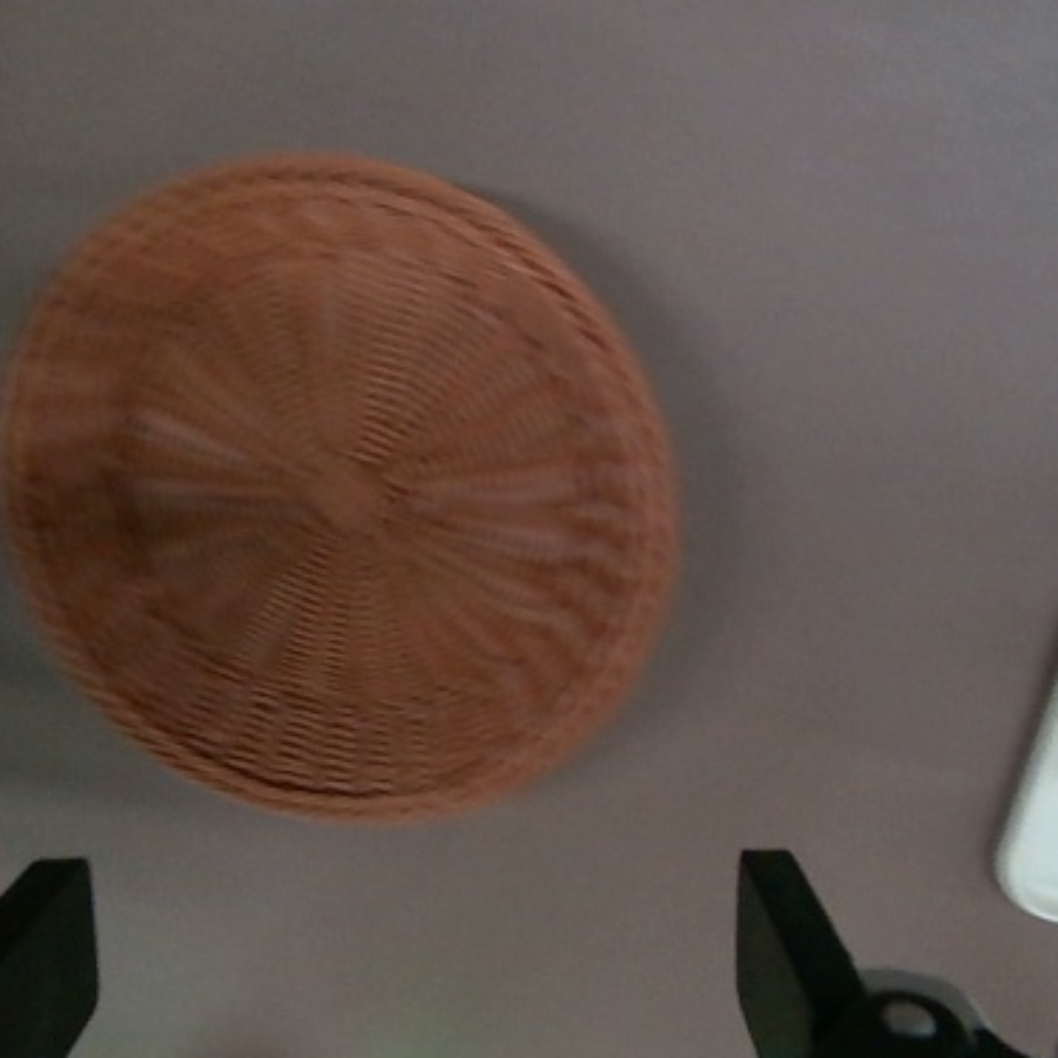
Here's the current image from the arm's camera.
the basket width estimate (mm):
286
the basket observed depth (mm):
500
